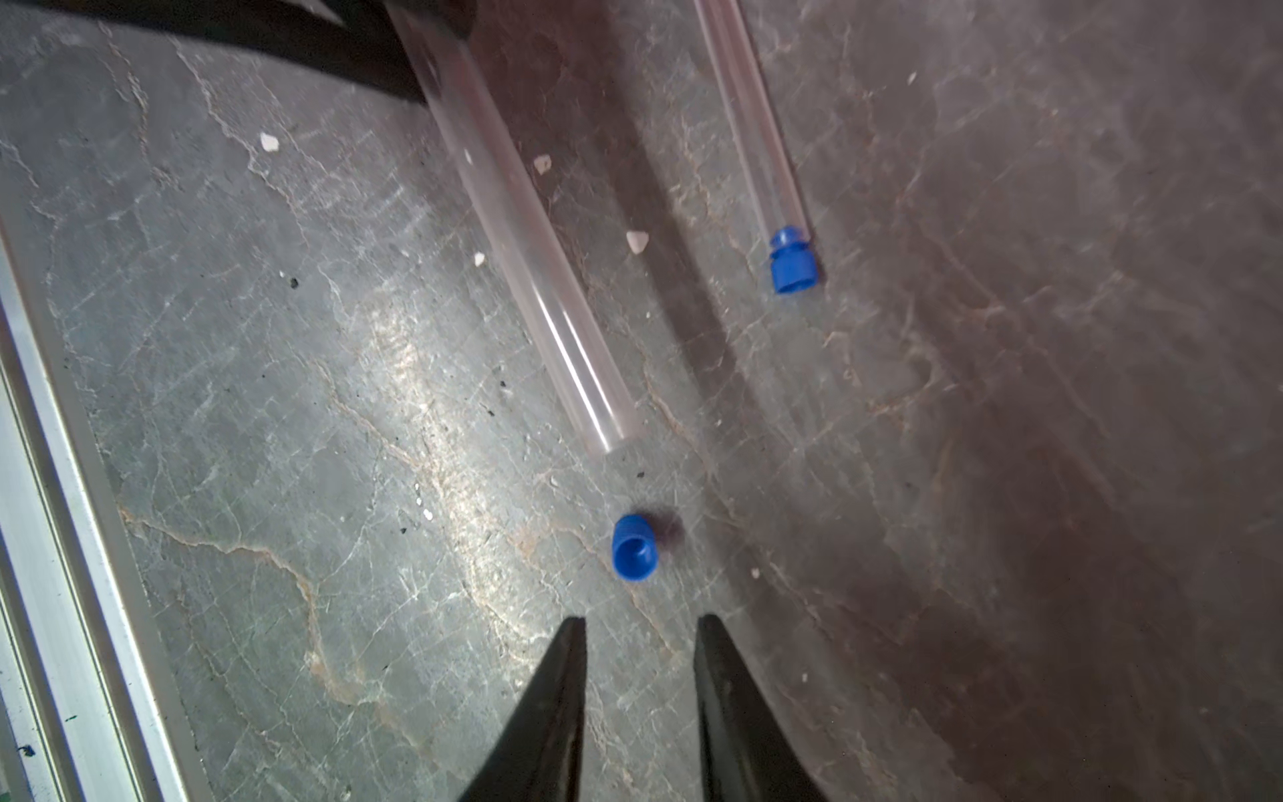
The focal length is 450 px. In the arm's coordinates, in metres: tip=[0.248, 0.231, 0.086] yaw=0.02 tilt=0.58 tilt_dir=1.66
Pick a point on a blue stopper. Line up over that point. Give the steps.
Blue stopper: pixel (635, 549)
Going straight down, the gripper lands at: (646, 569)
Gap right in the picture ≈ -0.004 m
Gap up in the picture ≈ 0.006 m
Picture right, in the arm's axes = (cos(yaw), sin(yaw)) = (cos(0.02), sin(0.02)) = (1.000, 0.020)
Picture up, in the arm's axes = (-sin(yaw), cos(yaw)) = (-0.020, 1.000)
Move = gap right × picture right + gap up × picture up = -0.004 × (1.000, 0.020) + 0.006 × (-0.020, 1.000) = (-0.004, 0.006) m
Target = tip + move = (0.248, 0.231) + (-0.004, 0.006) = (0.244, 0.237) m
Distance to move = √((-0.004)² + 0.006²) = 0.007 m
Lined up already (within 0.02 m)? 0.007 < 0.02, so yes
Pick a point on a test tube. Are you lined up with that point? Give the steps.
Test tube: pixel (795, 274)
Going straight down, the gripper lands at: (646, 569)
Gap right in the picture ≈ 0.053 m
Gap up in the picture ≈ 0.097 m
Picture right, in the arm's axes = (cos(yaw), sin(yaw)) = (cos(0.02), sin(0.02)) = (1.000, 0.020)
Picture up, in the arm's axes = (-sin(yaw), cos(yaw)) = (-0.020, 1.000)
Move = gap right × picture right + gap up × picture up = 0.053 × (1.000, 0.020) + 0.097 × (-0.020, 1.000) = (0.051, 0.098) m
Target = tip + move = (0.248, 0.231) + (0.051, 0.098) = (0.299, 0.329) m
Distance to move = √(0.051² + 0.098²) = 0.110 m
Lined up (within 0.02 m)? 0.110 ≥ 0.02, so no
